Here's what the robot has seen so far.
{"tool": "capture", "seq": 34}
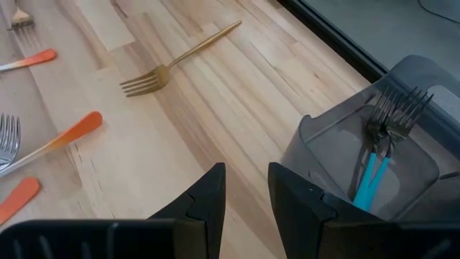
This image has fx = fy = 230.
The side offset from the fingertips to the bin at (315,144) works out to 9.5 centimeters to the right.
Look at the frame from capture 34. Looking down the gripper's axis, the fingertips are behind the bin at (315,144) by 16.3 centimeters.
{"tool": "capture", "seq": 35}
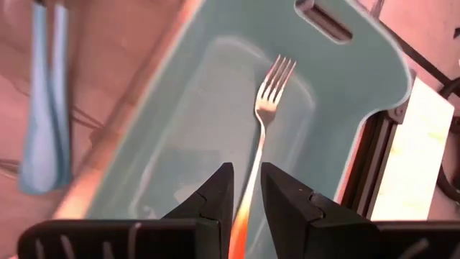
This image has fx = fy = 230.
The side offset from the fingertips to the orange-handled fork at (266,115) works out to 2.2 centimeters to the right.
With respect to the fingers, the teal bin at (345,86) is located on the right.
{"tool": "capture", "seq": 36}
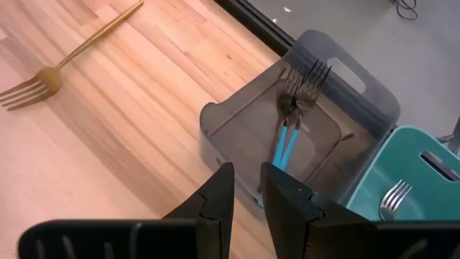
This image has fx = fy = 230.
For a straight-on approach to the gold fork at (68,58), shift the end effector 20.0 centimeters to the left and 4.0 centimeters up.
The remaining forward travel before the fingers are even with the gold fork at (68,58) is 19.0 centimeters.
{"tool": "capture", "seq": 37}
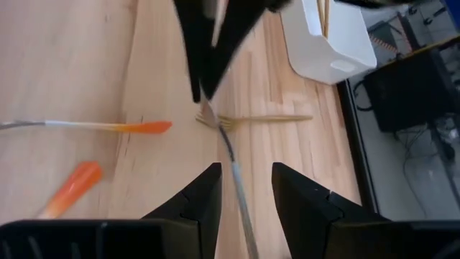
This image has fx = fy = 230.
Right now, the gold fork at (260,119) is 23.1 centimeters from the gripper tips.
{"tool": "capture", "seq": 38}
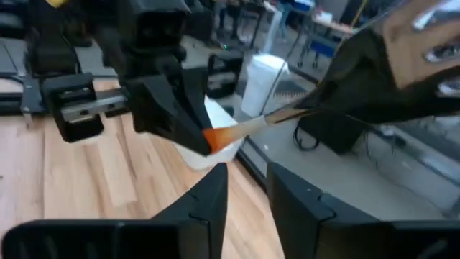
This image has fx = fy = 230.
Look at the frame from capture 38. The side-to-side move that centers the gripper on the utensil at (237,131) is 0.4 centimeters to the left.
